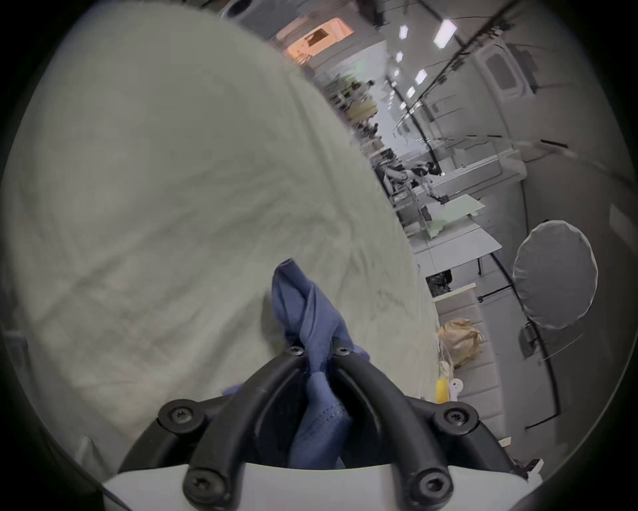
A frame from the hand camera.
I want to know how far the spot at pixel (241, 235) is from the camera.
0.121m
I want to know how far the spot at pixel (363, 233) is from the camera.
0.335m
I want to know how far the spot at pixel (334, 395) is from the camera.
0.071m
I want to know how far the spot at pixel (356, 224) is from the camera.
0.319m
